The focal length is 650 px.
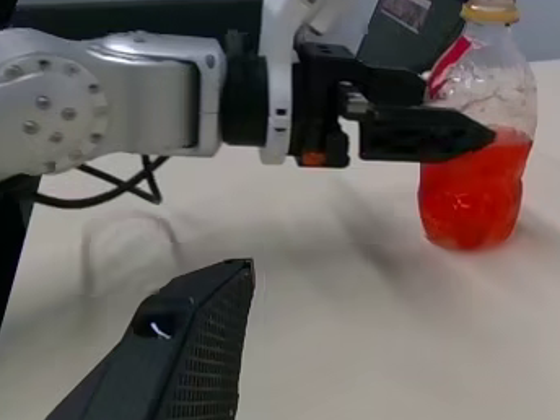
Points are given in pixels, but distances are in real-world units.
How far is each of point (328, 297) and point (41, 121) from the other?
0.538 ft

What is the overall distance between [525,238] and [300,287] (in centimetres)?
14.7

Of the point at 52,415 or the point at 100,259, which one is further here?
the point at 100,259

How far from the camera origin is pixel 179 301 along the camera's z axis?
81 mm

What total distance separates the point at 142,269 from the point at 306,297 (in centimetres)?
10.1

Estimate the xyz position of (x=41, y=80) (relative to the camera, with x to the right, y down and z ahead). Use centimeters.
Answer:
(-10.3, -5.6, 29.2)

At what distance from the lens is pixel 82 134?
1.013 feet

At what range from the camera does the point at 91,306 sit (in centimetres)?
35.0

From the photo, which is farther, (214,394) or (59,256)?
(59,256)

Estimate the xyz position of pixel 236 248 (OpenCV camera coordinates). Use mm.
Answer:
(-25, 24, 391)

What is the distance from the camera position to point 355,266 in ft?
1.203

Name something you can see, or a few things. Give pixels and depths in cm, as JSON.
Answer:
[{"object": "bottle", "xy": [481, 158], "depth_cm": 35.6}]

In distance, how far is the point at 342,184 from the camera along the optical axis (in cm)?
46.5

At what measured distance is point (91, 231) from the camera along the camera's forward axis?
0.426 metres

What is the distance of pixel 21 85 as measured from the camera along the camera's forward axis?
28.9cm

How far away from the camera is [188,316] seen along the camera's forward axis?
3.05 inches

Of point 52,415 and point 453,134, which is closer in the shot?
point 52,415
